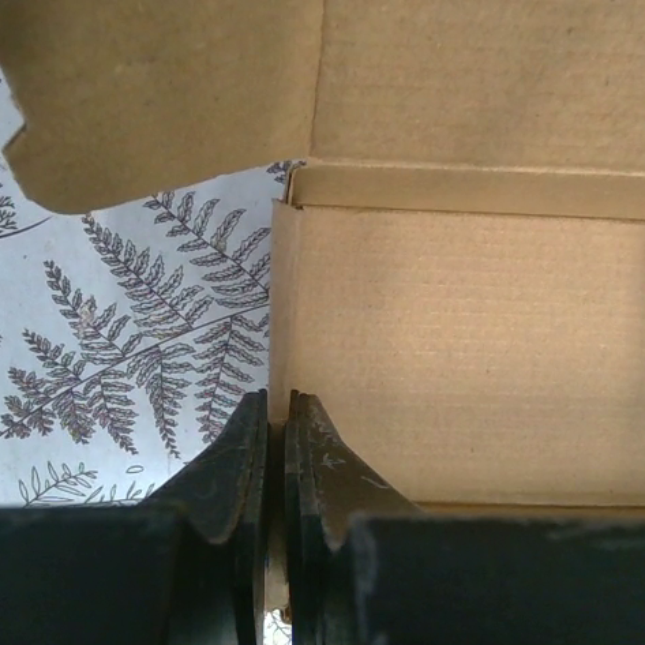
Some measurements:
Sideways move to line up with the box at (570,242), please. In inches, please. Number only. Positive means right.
3.2
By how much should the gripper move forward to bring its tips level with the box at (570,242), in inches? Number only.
1.8
